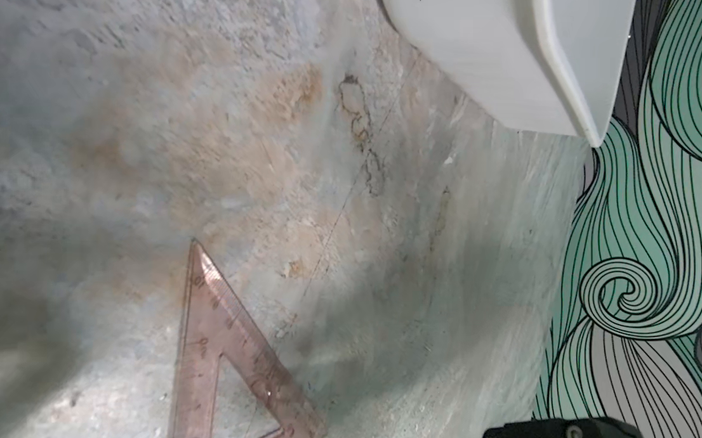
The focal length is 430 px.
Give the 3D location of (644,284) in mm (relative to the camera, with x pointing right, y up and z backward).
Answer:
(451, -97, -724)

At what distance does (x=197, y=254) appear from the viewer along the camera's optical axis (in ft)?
0.40

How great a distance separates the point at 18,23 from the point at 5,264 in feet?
0.15

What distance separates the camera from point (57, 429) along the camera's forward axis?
0.310ft

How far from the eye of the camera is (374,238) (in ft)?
0.68

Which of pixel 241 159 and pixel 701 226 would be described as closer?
pixel 241 159

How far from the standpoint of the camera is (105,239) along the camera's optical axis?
0.10 meters

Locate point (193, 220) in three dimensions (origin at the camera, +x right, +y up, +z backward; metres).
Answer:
(-0.046, 0.000, -0.118)

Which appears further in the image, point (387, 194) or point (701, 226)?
point (701, 226)

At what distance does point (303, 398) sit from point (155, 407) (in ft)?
0.24

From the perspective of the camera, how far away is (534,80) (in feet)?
0.63

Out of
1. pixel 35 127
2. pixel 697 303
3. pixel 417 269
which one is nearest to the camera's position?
pixel 35 127

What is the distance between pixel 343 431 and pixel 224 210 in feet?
0.45

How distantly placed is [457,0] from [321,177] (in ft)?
0.24

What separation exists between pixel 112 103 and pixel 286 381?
11.7cm

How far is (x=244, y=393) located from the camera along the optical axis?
14.8cm

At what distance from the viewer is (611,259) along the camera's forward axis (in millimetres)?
745

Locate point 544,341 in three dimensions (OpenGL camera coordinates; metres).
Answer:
(0.291, -0.177, -0.696)

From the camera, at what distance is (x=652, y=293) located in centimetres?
71.8

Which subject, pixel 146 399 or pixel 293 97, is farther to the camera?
pixel 293 97

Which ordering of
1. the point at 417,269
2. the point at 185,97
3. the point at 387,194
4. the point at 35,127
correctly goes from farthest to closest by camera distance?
the point at 417,269 > the point at 387,194 > the point at 185,97 > the point at 35,127

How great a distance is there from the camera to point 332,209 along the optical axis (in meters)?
0.17

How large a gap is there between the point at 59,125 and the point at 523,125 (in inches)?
10.50
